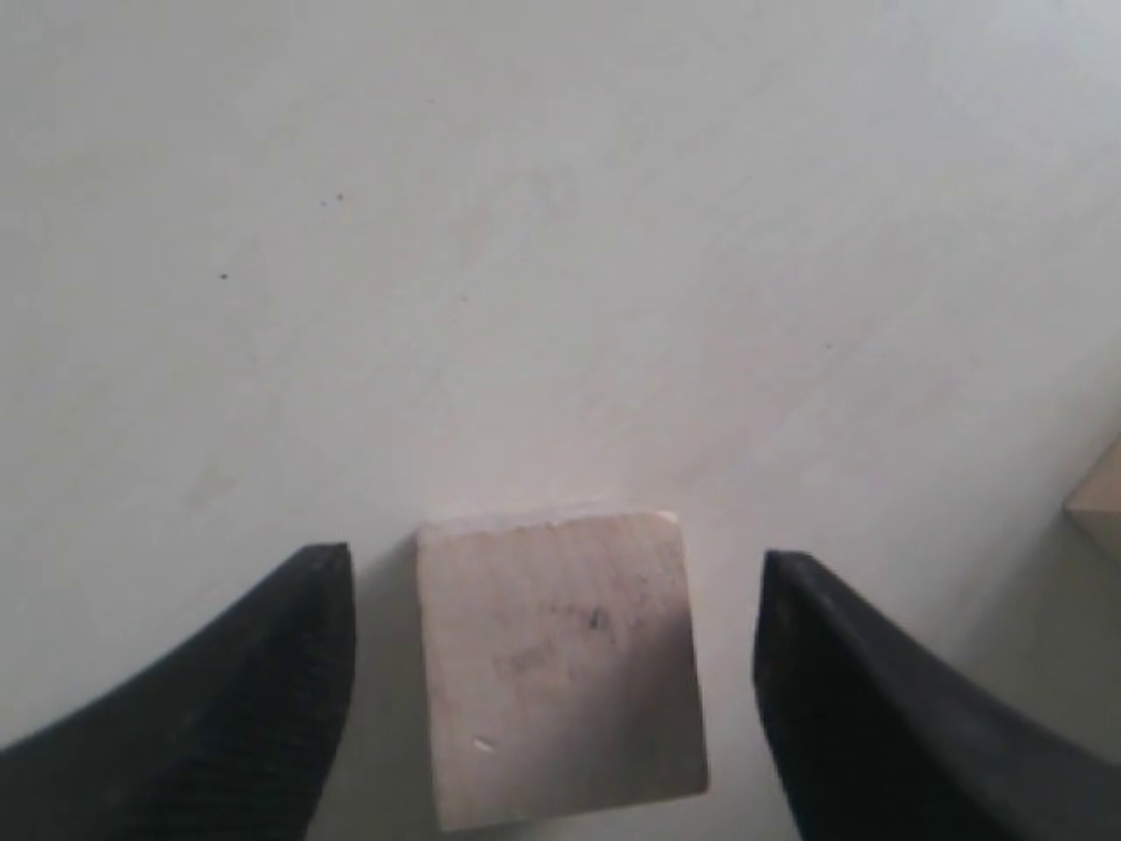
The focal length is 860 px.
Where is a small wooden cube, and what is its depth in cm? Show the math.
Position in the image: (557, 622)
Edge pixels: (428, 678), (693, 650)
Span in the image = sqrt((693 - 428)**2 + (678 - 650)**2) = 266 px
Real span ~ 3.7 cm
Depth = focal length * real span / span in the image = 860 * 3.7 / 266 = 12.0 cm
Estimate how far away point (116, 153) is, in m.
0.16
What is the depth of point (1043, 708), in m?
0.17
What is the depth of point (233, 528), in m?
0.16
